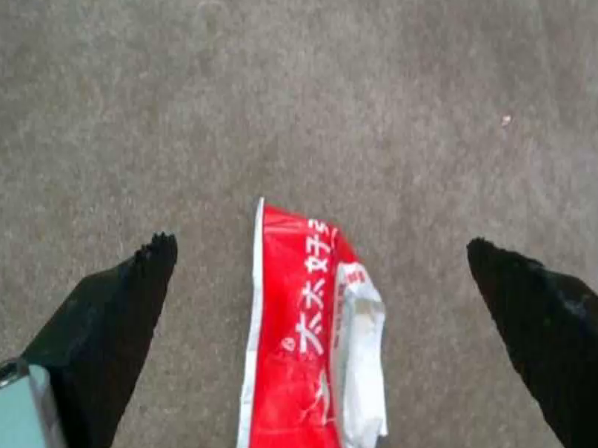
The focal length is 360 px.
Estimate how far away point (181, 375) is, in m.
0.256
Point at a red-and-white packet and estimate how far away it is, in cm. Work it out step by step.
Pixel: (312, 401)
Edge pixels: (248, 340), (379, 350)
Span in pixels = sqrt((379 - 248)^2 + (350 - 340)^2) = 131 px
Real span ≈ 10.2 cm
Distance from the camera = focal length * real span / span in pixels = 360 * 10.2 / 131 = 28.0 cm
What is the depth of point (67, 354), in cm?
7.4
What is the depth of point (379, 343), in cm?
28.4
